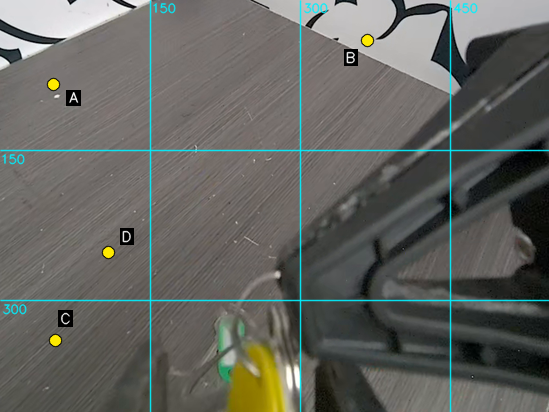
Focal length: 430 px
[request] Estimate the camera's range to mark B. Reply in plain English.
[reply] From where the picture was taken, mark B is about 29 inches away.
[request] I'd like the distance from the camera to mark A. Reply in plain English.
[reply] The camera sees mark A at a depth of 22 inches.
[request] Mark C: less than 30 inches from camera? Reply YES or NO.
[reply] YES.
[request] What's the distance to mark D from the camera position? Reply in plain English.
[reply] Along the camera's viewing axis, mark D is 17 inches out.
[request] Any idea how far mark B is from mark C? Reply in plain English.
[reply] The direct distance between mark B and mark C works out to 25 inches.
